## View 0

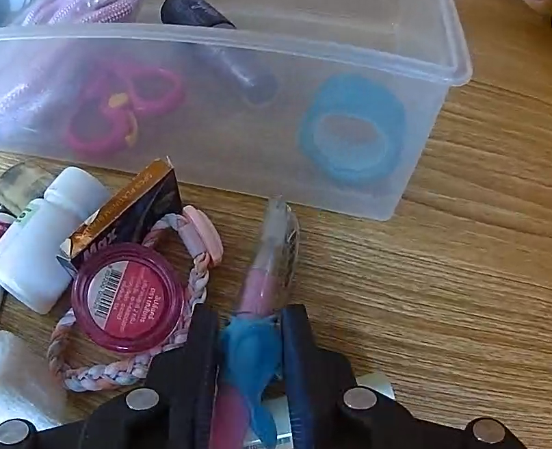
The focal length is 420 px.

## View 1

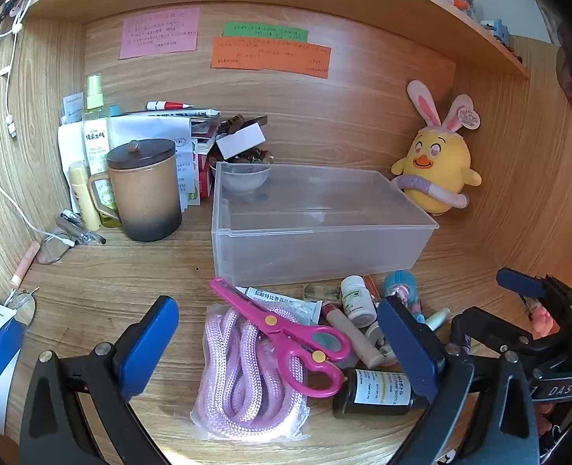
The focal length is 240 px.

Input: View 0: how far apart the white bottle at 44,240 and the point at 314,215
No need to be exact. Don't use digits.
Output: Ninety-eight millimetres
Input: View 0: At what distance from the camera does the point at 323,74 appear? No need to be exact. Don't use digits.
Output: One hundred six millimetres
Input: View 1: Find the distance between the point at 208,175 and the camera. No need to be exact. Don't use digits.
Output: Three hundred forty-seven millimetres
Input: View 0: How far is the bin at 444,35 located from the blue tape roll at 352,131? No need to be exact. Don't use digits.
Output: Forty-one millimetres
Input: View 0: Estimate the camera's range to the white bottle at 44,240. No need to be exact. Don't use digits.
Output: One hundred twenty-three millimetres
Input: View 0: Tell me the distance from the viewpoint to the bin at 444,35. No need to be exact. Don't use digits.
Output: One hundred eight millimetres
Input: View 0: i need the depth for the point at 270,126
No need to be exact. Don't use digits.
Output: One hundred twenty-eight millimetres
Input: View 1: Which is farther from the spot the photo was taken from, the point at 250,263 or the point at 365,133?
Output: The point at 365,133
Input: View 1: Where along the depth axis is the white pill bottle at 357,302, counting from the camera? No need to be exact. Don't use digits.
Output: Two hundred nine millimetres
